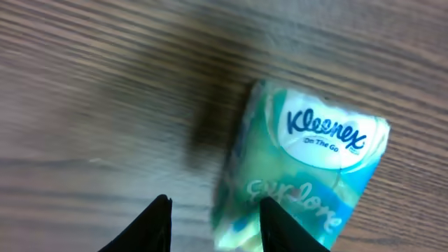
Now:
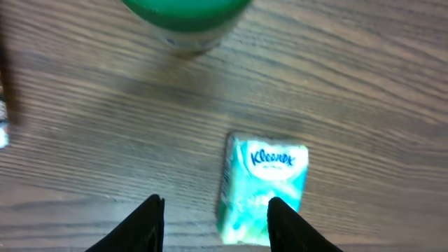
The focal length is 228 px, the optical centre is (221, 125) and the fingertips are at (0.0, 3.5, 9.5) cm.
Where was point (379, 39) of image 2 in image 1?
out of view
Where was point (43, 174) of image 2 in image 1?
[7, 124]
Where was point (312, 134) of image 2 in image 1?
[418, 89]
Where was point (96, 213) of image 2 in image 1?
[77, 180]
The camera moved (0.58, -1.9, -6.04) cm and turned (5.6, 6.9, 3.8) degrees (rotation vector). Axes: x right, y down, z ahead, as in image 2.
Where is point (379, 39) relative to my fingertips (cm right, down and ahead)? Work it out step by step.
In image 1: out of view, so can't triangulate
Depth by eye ≈ 16.5 cm
Right of the camera ≈ 11.6 cm
Down from the camera ≈ -6.3 cm
Offset = (right, down, depth) - fingertips = (11.6, -6.3, 16.5) - (0.0, 3.5, 9.5) = (11.6, -9.8, 7.0) cm
Would the fingertips close on that exact spot? no
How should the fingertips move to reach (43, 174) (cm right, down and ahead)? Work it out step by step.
In image 1: (7, 124)
Lens distortion: small
With the camera's turn undone = (7, 124) rotated by (-5.6, -6.9, -3.8) degrees = (-52, 165)
Disparity in x = -52 - 43 = -95 px
Pixels from centre = -52 - 221 = -273 px
Depth = (focal length × move right - pixels from centre × move ahead) / disparity = (228 × 0.58 - (-273) × (-6.04)) / (-95) = (132.24 - 1648.92) / (-95) = -1516.68 / (-95) = 16.0 cm
Right of the camera ≈ -12.7 cm
Down from the camera ≈ 3.5 cm
Offset = (right, down, depth) - fingertips = (-12.7, 3.5, 16.0) - (0.0, 3.5, 9.5) = (-12.7, 0.0, 6.5) cm
Would the fingertips close on that exact spot? no
